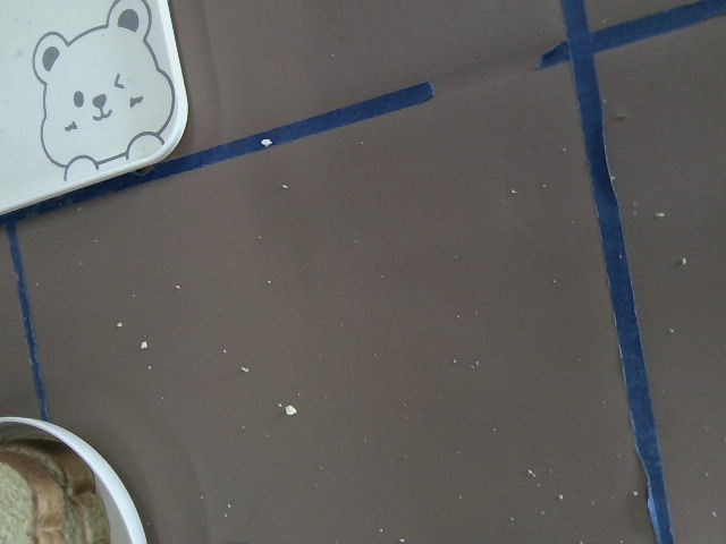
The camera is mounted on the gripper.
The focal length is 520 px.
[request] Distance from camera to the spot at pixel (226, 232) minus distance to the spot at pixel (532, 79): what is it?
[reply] Roughly 66 mm
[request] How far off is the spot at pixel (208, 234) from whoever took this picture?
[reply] Roughly 327 mm
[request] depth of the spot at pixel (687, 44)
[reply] Roughly 233 mm
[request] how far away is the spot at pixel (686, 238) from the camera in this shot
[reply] Roughly 239 mm
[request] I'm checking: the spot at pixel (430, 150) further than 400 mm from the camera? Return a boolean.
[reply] False
